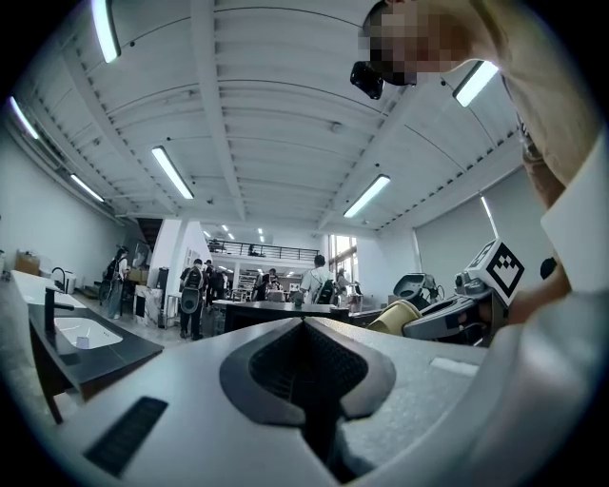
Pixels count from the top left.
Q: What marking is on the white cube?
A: It has a black and white square marker pattern, like a fiducial tag.
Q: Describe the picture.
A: A fisheye view from a gripper shows a large white room with ceiling lights, a sink at the left, several people in the background, and a person leaning in at the upper right near a device with a marker cube.
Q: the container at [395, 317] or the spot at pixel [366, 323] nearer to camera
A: the container at [395, 317]
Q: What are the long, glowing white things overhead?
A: Ceiling lights
